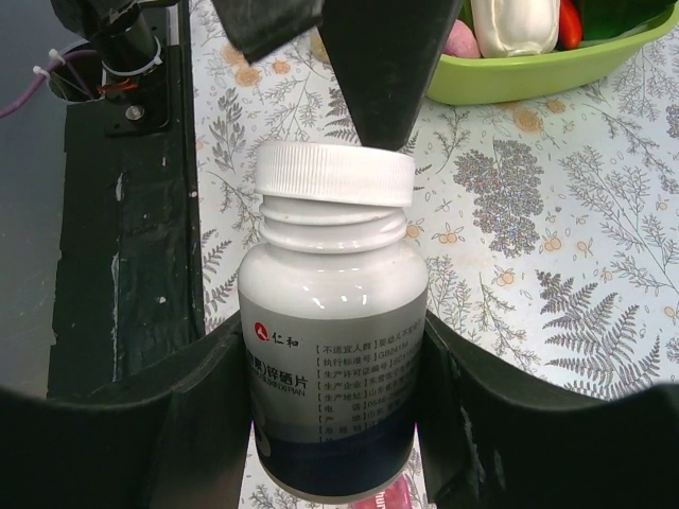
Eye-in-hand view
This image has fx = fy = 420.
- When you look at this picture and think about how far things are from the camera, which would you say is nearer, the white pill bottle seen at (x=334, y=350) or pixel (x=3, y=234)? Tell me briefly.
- The white pill bottle seen at (x=334, y=350).
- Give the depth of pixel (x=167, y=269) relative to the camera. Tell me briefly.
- About 38.2cm.
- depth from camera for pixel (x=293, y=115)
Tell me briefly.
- Looks like 44.3cm.
